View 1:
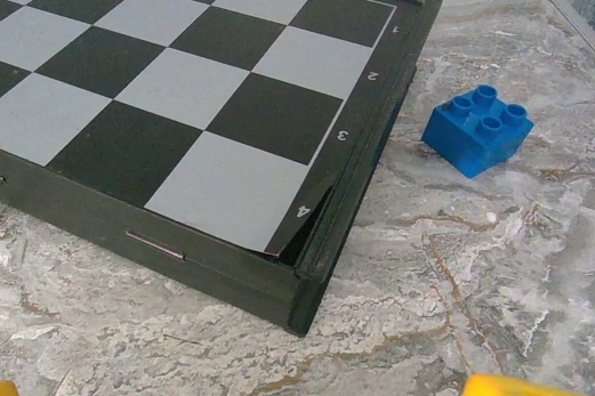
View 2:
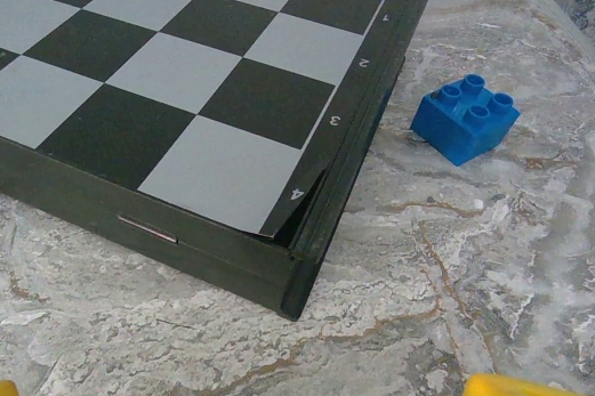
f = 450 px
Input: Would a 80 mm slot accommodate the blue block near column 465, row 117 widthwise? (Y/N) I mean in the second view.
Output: Y.
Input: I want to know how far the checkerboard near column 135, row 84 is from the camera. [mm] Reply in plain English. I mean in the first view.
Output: Looking through the camera, the checkerboard near column 135, row 84 is about 176 mm away.
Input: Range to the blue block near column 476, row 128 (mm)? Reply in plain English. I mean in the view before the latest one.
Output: Relative to the camera, the blue block near column 476, row 128 sits at a depth of 198 mm.
